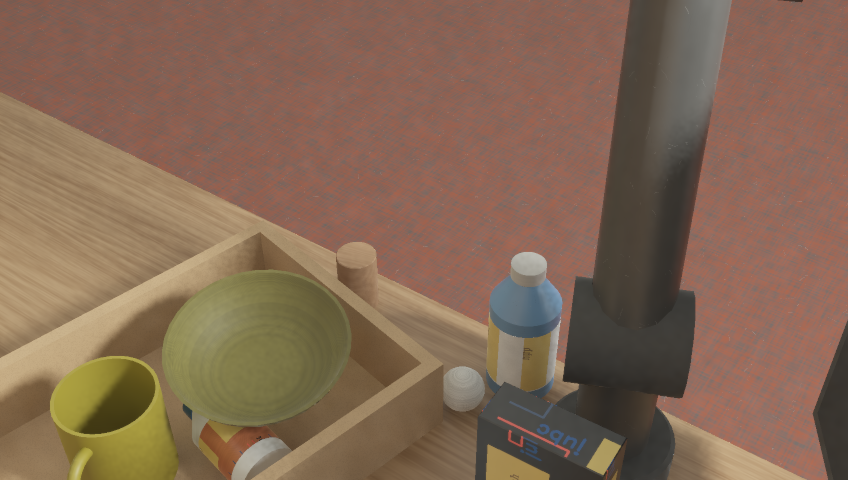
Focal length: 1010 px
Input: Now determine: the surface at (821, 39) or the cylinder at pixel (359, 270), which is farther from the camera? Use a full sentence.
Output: Out of the surface at (821, 39) and the cylinder at pixel (359, 270), the one further from the camera is the surface at (821, 39).
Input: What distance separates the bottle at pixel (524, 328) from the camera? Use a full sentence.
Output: The bottle at pixel (524, 328) is at a depth of 85.2 cm.
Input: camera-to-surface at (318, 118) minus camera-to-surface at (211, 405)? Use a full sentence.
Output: From the camera, the surface at (318, 118) is more distant than the surface at (211, 405) by 178.9 cm.
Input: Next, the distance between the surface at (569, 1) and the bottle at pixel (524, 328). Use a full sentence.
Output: The surface at (569, 1) and the bottle at pixel (524, 328) are 241.8 cm apart.
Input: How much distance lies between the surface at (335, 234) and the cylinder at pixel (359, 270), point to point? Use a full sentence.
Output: The straight-line distance between the surface at (335, 234) and the cylinder at pixel (359, 270) is 130.9 cm.
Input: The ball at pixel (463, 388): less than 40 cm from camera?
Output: no
